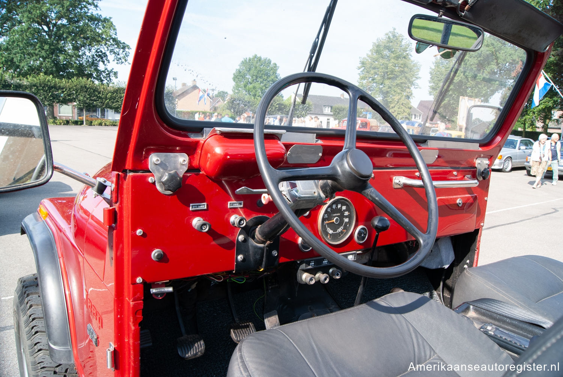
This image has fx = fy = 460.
Tell me if the point at [309, 125] is beyond 0.7 m from the camera.
Answer: Yes.
Estimate the camera's range to the gear shift lever at [379, 228]. Answer in m. Leave out the unit.
Answer: 1.21
distance the dashboard grab bar at [437, 183] and the gear shift lever at [379, 228]
Answer in m. Leave out the unit.
Answer: 0.30
What's farther from the viewpoint: the black steering wheel at [346, 177] or the point at [11, 176]?
Answer: point at [11, 176]
Please report the distance between the lens and the dashboard grab bar at [437, 183]. Answer in m. Leave out the unit.
Answer: 1.38
What's the distance to the point at [153, 270] from the camera position, in m? Leave out the unit.
Answer: 1.02
What's the depth to the point at [265, 13], in m? Leave out the unit.
Answer: 1.03
